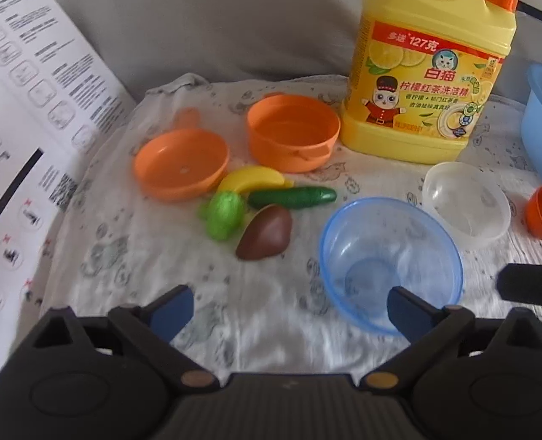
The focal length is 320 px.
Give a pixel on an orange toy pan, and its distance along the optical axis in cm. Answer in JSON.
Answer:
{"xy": [181, 170], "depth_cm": 29.8}

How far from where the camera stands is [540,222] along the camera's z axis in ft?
0.77

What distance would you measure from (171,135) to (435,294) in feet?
0.96

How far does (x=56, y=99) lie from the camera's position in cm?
31.7

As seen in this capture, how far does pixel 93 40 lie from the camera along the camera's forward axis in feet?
1.27

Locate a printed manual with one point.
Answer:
[4,111]

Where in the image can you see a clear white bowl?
[467,204]

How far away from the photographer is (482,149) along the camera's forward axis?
337 millimetres

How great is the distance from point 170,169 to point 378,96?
21.2cm

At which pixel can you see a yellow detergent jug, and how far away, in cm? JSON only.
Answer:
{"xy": [429, 65], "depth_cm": 22.7}

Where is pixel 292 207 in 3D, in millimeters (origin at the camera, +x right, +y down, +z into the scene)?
(19, -11, 268)

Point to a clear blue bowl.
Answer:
(391,265)

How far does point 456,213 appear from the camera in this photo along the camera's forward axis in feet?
0.90

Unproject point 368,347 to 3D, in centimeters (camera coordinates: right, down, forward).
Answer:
(6.8, 9.1, 20.1)

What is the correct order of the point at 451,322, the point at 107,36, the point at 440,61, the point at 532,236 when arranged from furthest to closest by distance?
the point at 107,36 → the point at 532,236 → the point at 440,61 → the point at 451,322

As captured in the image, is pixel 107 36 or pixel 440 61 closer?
pixel 440 61

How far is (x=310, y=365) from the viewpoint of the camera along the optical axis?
0.635ft

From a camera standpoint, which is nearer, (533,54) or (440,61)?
(440,61)

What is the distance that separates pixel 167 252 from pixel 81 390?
7.92 inches

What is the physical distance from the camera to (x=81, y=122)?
35.3 centimetres

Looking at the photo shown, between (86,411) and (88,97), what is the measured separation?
0.45 metres

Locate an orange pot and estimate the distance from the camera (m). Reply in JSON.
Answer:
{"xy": [292, 132], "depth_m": 0.322}

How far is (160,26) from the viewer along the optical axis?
371 mm
